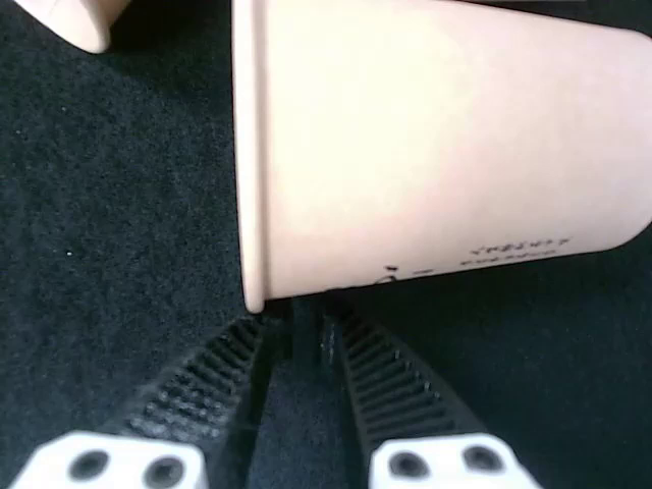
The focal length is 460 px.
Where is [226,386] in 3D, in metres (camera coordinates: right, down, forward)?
(-0.019, 0.030, 0.093)

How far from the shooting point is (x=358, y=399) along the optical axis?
91 millimetres

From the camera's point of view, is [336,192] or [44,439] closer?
[336,192]

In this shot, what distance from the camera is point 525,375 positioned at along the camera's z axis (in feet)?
0.443

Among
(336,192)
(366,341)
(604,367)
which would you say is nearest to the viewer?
(336,192)

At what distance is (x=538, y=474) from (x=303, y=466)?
67 mm

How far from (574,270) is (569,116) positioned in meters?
0.068

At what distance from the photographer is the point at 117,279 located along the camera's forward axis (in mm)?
141

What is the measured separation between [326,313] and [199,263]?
1.80 inches

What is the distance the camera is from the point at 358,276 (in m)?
0.090

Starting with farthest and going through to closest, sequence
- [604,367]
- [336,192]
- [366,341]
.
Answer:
[604,367], [366,341], [336,192]

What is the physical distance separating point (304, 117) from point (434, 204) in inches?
1.07

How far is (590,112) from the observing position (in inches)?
3.39

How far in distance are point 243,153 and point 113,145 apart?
0.091 metres

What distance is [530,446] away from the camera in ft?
0.434

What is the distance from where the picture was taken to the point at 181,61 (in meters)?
0.147

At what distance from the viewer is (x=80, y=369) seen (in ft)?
0.456

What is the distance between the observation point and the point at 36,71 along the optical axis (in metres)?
0.149

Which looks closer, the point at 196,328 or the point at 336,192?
the point at 336,192

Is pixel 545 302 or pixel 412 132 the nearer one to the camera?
pixel 412 132

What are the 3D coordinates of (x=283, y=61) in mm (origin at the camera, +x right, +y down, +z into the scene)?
(-6, -28, 73)

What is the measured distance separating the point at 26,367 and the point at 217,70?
10.8 centimetres

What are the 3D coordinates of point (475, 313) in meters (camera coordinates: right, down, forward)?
(0.046, 0.022, 0.136)
